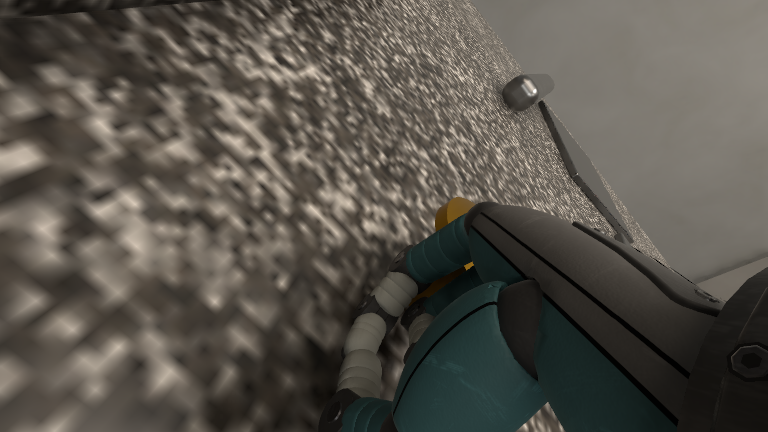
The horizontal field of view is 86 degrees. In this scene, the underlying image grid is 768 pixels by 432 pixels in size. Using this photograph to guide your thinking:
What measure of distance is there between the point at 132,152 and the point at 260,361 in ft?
0.23

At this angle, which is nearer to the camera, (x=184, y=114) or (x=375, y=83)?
(x=184, y=114)

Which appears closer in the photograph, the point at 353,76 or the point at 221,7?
the point at 221,7

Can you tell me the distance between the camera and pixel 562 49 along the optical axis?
6.306 ft

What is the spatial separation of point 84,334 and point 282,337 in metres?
0.05

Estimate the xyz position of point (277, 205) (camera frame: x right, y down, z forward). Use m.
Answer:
(-0.039, -0.004, 0.152)

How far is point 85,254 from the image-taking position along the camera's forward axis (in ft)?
0.32

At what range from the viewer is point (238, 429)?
10.1cm

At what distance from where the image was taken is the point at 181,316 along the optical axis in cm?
10.5

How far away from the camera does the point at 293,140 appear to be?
0.593 feet

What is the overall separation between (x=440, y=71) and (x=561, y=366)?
0.42 metres

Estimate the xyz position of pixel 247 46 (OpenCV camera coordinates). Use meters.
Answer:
(-0.064, -0.079, 0.193)

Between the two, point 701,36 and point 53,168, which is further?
point 701,36

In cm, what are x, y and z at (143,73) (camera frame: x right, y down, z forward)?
(-8.1, -4.8, 13.8)

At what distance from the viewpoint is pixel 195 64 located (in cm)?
16.0

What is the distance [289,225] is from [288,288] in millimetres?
26

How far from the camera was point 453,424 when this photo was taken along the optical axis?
0.252 feet

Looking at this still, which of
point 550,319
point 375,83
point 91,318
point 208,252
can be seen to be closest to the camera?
point 550,319

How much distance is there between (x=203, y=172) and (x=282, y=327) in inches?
2.23

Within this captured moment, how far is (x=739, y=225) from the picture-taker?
6.910 feet

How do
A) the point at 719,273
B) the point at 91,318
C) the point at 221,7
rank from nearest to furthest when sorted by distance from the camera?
1. the point at 91,318
2. the point at 221,7
3. the point at 719,273

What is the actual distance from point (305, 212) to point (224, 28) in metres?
0.10

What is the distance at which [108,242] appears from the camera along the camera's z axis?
4.01 inches
